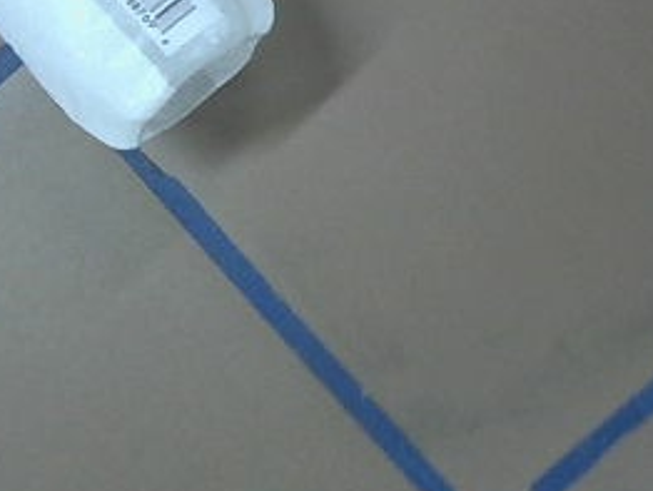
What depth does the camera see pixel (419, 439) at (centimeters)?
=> 42.4 cm
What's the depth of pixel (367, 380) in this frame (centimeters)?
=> 42.2 cm
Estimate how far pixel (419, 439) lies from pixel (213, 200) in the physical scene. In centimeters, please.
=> 11.4 cm
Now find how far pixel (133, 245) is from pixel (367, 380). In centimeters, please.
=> 9.7 cm
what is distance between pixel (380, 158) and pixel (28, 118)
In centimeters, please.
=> 12.7 cm
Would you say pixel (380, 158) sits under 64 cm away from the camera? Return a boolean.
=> True
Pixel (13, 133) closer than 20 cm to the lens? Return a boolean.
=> False
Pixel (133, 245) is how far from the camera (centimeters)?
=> 42.3 cm
